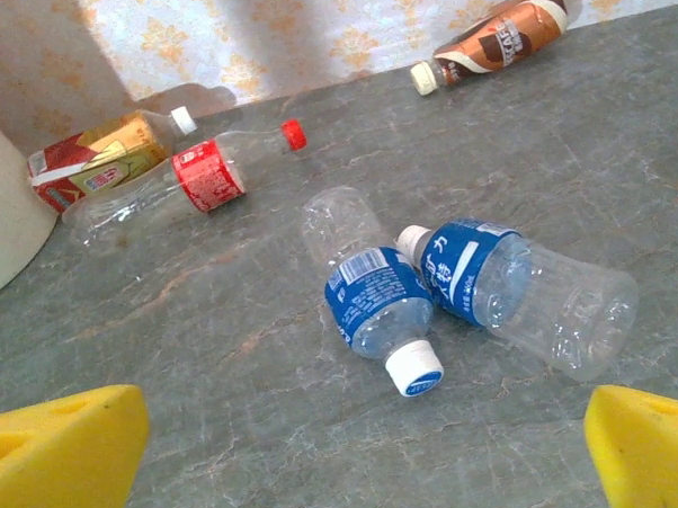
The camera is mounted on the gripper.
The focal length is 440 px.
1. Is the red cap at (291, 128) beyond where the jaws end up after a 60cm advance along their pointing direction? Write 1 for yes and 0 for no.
0
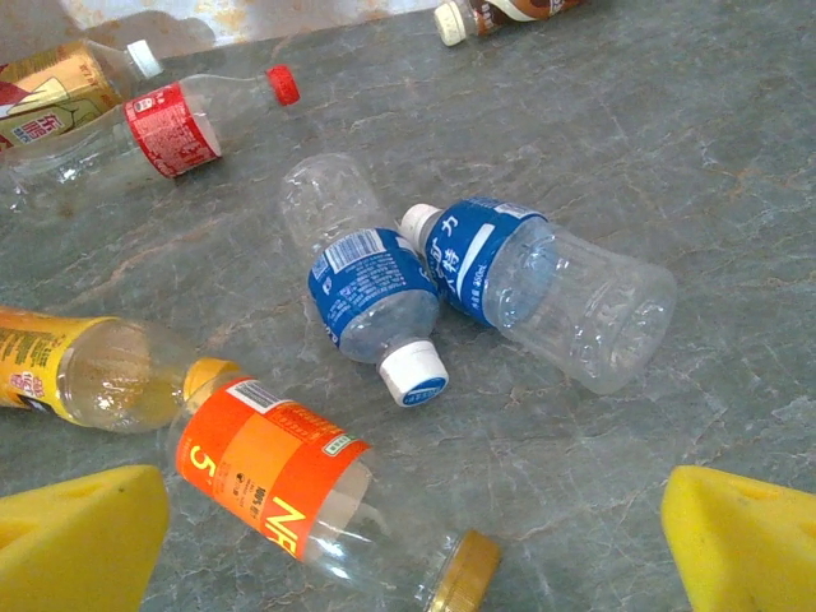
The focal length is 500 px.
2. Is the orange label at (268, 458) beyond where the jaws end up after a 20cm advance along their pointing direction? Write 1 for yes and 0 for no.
0
